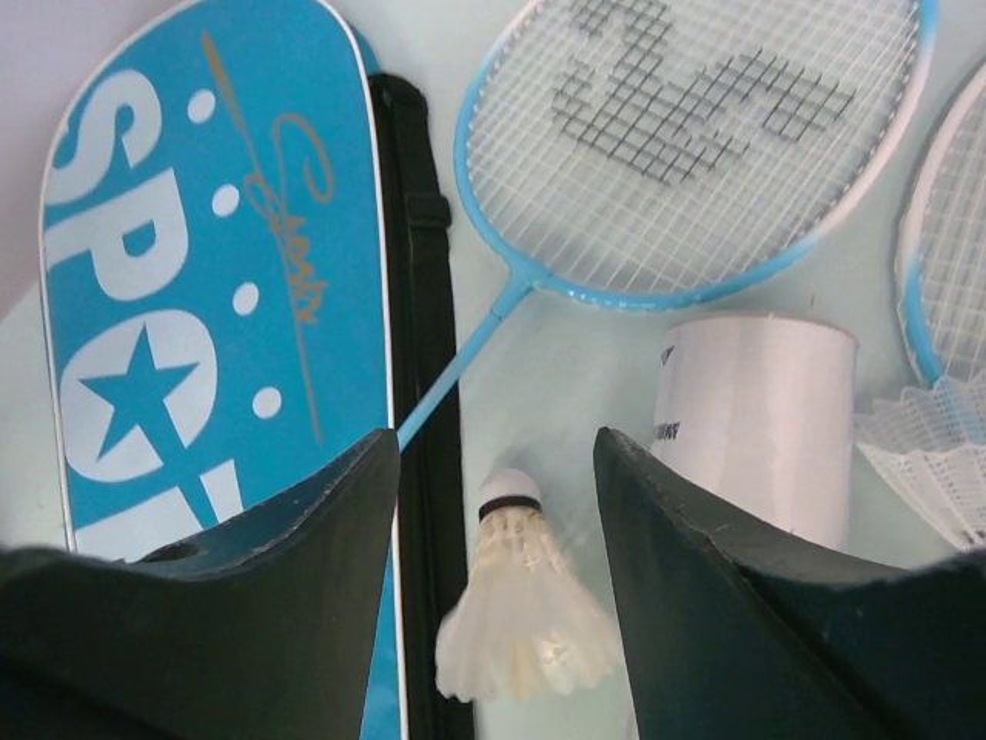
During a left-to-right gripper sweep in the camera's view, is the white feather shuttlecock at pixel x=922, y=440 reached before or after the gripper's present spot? after
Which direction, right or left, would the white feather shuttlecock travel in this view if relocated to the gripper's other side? left
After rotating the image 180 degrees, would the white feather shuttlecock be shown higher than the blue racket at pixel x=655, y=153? yes
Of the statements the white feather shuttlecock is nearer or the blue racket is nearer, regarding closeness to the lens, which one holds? the white feather shuttlecock is nearer
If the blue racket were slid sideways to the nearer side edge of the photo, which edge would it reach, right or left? right
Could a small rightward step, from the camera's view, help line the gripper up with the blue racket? yes
